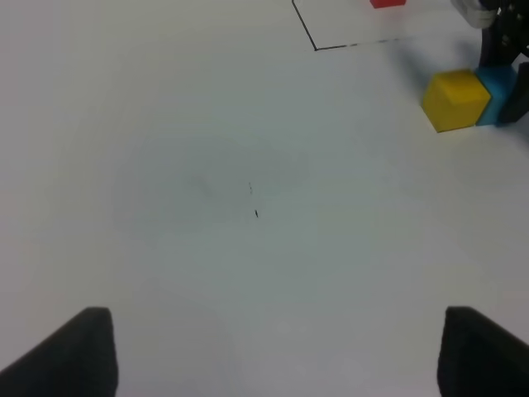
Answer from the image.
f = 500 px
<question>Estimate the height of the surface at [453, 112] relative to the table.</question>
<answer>around 1.0in</answer>
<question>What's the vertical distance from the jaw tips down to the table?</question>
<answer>around 8.8in</answer>
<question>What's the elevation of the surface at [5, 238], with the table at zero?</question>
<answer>around 0.0in</answer>
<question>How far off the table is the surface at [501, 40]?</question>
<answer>around 3.0in</answer>
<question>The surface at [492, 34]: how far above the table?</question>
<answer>around 3.1in</answer>
